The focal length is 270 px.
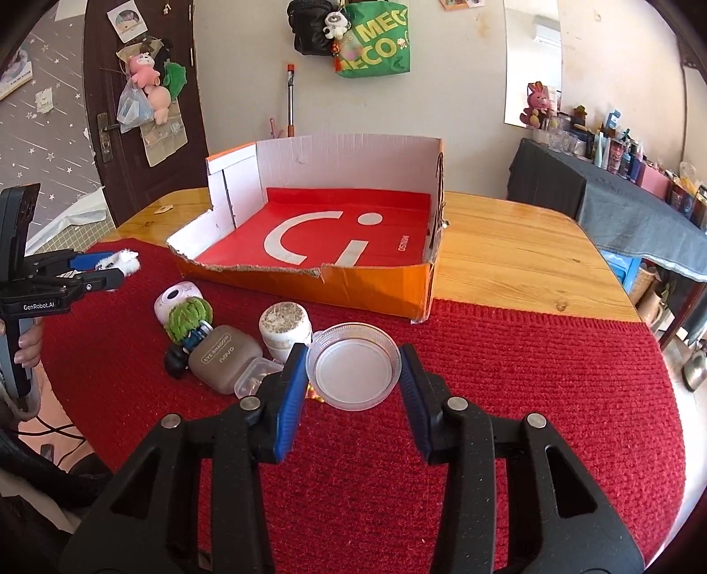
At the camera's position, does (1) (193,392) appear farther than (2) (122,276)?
No

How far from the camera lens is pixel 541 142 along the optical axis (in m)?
0.875

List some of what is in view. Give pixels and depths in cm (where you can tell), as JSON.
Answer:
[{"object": "table", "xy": [507, 238], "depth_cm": 31.7}, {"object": "red mat", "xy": [530, 375], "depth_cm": 15.7}, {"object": "round clear lid", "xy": [353, 368]}, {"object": "empty cardboard box", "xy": [376, 282], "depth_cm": 18.4}]

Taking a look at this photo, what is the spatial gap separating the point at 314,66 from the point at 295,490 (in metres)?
1.503

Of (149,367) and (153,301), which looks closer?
(149,367)

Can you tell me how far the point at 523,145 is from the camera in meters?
0.922

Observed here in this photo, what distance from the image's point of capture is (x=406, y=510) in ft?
0.335

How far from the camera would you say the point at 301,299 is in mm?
234

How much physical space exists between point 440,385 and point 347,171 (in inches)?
13.23

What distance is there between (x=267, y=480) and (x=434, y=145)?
365 millimetres

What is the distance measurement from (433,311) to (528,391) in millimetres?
102

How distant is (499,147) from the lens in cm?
105.2

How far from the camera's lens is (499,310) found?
211 millimetres

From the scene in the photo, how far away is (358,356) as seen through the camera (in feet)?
0.384

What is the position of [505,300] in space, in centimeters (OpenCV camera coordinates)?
(14.5, 1.7, 22.8)

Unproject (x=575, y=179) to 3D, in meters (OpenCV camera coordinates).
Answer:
(0.622, -0.285, 0.527)

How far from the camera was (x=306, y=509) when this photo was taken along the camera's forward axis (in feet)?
0.345

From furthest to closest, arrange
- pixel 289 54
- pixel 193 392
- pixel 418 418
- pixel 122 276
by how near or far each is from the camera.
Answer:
pixel 289 54
pixel 122 276
pixel 193 392
pixel 418 418
